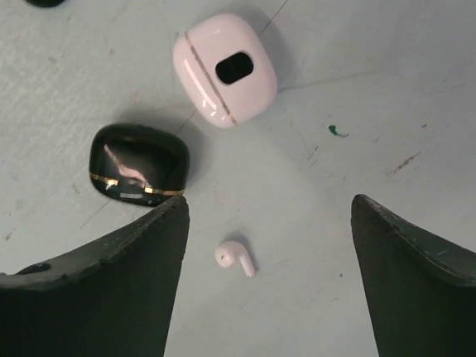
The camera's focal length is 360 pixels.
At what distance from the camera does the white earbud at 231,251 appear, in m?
0.220 m, roughly.
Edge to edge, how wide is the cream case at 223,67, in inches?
Probably around 1.7 in.
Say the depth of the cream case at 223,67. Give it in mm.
It's roughly 173 mm from the lens.
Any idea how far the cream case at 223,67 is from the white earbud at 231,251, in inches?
About 4.4 in apart.
